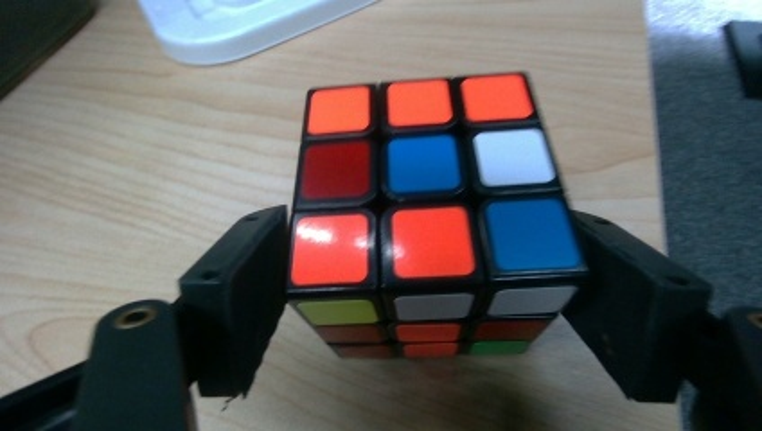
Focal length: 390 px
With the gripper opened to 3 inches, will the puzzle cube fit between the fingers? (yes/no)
Yes
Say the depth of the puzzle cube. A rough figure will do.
3 inches
